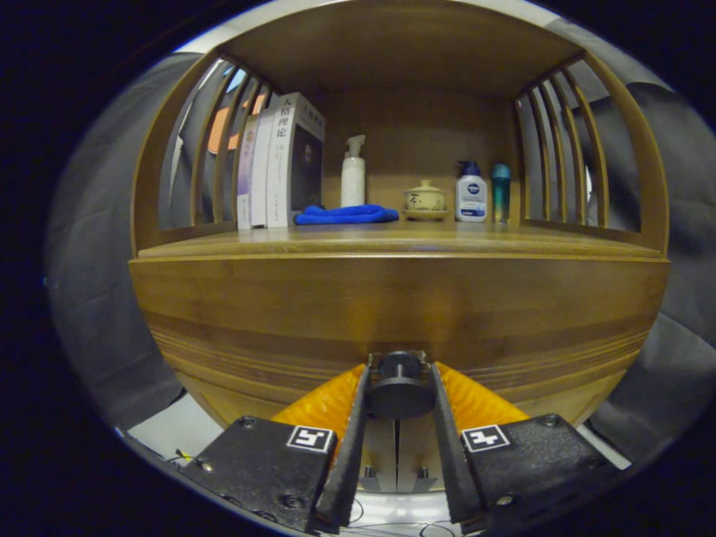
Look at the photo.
As far as I can tell, the saucer at (425, 216) is 37.7 cm from the camera.
The segment joining the folded blue cloth at (346, 215) and the saucer at (425, 216) has a length of 13.3 cm.
As the crow flies, the wooden tabletop at (397, 242) to point (576, 359) is 18.0 cm.
Between the teal bottle at (500, 192) and point (224, 226), the one lying at greater depth is the teal bottle at (500, 192).
